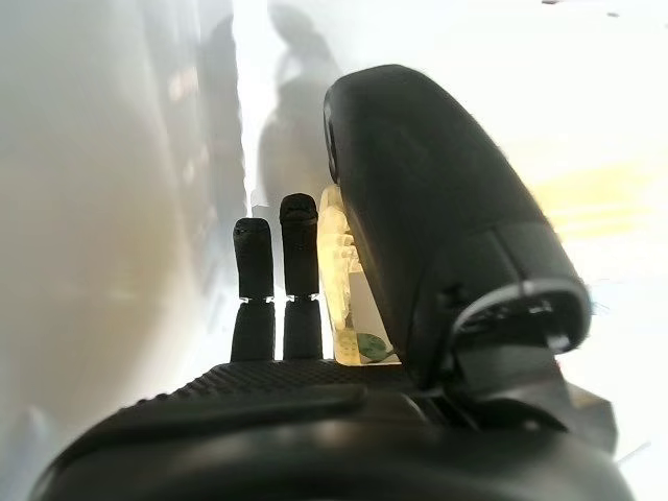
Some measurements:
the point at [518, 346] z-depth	4.9 cm
